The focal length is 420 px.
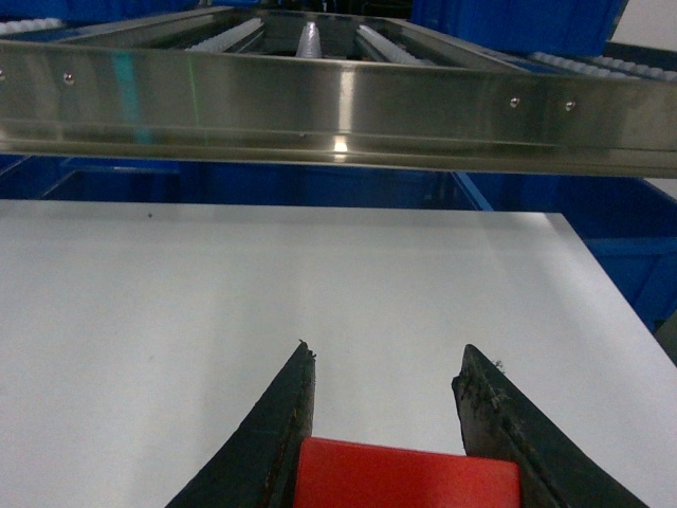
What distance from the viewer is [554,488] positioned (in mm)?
61

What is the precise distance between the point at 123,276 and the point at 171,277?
1.82 inches

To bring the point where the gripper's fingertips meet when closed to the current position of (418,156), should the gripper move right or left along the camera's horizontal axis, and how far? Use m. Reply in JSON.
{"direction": "right", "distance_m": 0.062}

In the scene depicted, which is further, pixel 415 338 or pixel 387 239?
pixel 387 239

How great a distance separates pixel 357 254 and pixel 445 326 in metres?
0.124

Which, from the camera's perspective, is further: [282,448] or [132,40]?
[132,40]

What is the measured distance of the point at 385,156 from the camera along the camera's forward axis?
435 mm

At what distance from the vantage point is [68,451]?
28.6 centimetres

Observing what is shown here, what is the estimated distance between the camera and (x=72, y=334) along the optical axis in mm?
355

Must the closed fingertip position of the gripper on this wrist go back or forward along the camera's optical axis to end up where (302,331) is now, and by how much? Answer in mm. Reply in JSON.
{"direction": "forward", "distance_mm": 273}

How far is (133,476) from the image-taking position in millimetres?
276

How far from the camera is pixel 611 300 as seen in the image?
43.7 cm

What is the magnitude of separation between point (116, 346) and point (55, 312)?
75 millimetres

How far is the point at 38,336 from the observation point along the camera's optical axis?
352 millimetres

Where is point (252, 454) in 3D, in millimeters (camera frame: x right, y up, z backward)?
(-15, -29, -66)

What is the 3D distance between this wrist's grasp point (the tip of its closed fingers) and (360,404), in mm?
240

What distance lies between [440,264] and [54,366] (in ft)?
1.191

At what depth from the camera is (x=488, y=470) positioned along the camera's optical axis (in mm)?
76

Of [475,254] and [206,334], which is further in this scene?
[475,254]

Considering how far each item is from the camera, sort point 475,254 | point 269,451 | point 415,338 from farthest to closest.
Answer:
point 475,254
point 415,338
point 269,451

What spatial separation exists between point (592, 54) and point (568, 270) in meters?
0.646

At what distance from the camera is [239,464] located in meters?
0.064

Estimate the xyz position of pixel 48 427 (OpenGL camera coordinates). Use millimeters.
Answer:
(-211, -114, -296)

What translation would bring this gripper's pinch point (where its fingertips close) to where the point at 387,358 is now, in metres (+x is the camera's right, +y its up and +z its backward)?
(0.023, -0.056, -0.259)

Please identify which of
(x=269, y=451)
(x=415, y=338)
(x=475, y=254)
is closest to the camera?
(x=269, y=451)

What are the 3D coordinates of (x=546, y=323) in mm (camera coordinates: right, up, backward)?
(188, -56, -407)

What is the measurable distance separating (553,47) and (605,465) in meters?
0.824
